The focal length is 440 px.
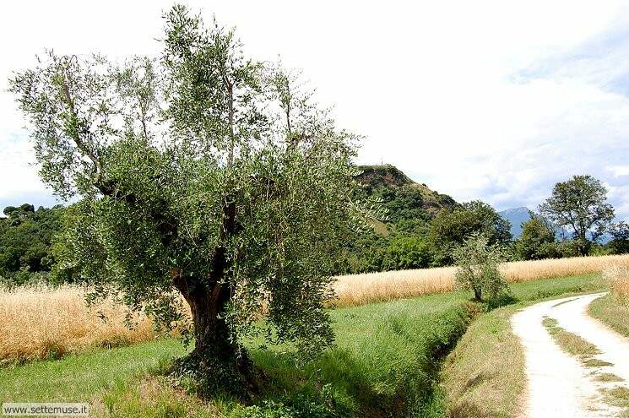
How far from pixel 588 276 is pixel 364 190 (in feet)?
187

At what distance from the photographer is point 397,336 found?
21047mm

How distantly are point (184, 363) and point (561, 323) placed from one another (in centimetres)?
2451

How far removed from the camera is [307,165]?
36.6ft

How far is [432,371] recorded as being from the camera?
819 inches

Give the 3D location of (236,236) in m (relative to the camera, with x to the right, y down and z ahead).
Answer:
(-1.90, 0.66, 10.72)

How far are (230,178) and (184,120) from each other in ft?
8.41

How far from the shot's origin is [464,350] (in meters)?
24.2

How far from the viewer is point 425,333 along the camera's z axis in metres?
23.6

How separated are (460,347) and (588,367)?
8771mm

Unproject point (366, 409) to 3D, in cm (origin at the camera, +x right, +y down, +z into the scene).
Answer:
(165, 645, 1409)

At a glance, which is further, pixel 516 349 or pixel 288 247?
pixel 516 349

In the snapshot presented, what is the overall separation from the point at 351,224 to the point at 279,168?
229 cm

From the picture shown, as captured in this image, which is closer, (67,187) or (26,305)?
(67,187)

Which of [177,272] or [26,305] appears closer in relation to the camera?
[177,272]

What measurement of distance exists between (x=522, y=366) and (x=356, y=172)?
12291 mm

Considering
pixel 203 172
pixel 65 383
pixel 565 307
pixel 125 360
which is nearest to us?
pixel 203 172

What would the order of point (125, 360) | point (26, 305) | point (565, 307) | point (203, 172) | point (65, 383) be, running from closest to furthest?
1. point (203, 172)
2. point (65, 383)
3. point (125, 360)
4. point (26, 305)
5. point (565, 307)

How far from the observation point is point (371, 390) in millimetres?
15188

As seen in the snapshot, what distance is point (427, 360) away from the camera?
2116 cm

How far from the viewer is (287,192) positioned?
10.8 meters

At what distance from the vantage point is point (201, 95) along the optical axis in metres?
11.3

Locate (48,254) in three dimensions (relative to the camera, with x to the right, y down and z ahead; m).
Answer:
(-29.17, 5.00, 48.16)
